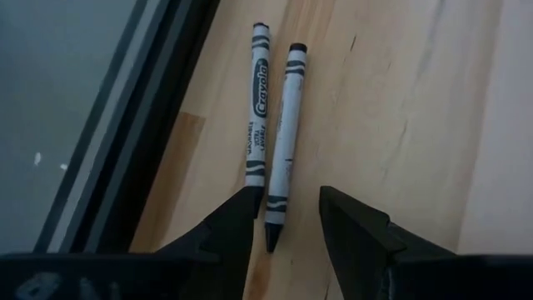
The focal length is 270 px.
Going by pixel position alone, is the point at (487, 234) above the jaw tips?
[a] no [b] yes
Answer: a
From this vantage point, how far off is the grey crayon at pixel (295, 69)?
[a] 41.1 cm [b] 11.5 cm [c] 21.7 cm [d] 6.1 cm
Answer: b
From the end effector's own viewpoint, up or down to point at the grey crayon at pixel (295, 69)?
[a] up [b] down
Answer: a
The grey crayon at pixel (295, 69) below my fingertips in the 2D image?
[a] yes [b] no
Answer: b
